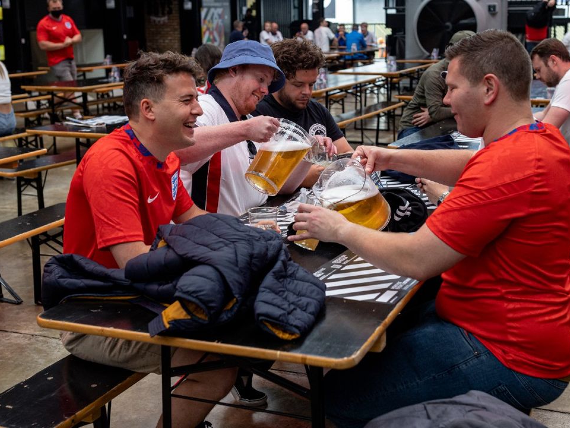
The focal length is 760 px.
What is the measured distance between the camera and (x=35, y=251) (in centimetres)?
422

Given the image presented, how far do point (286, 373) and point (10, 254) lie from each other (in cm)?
253

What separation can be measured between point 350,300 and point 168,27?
1756 cm

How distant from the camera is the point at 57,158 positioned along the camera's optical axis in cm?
589

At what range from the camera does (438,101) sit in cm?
587

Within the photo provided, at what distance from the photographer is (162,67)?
7.71ft

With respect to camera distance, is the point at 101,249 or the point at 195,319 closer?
the point at 195,319

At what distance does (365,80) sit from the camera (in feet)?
29.2

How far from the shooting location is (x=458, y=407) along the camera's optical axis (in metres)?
1.61

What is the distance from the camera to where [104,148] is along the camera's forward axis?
7.36 ft

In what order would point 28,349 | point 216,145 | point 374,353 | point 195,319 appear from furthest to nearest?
point 28,349, point 216,145, point 374,353, point 195,319

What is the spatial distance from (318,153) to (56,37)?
8.31m

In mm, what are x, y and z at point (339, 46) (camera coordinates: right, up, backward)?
(1387, 4279, -19348)

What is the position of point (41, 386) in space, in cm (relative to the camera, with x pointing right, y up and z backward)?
(-68, -48, -213)

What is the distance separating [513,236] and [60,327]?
3.70 feet

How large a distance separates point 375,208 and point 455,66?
49 cm

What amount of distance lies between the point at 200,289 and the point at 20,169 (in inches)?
161

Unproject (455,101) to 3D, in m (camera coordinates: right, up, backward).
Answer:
(0.46, 0.30, -2.03)

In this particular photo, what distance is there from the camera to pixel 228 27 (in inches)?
787

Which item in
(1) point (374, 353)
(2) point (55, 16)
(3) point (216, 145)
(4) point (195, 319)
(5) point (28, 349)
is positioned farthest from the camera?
(2) point (55, 16)

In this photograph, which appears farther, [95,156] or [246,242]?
[95,156]

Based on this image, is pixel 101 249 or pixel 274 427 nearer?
pixel 101 249

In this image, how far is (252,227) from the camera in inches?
75.4
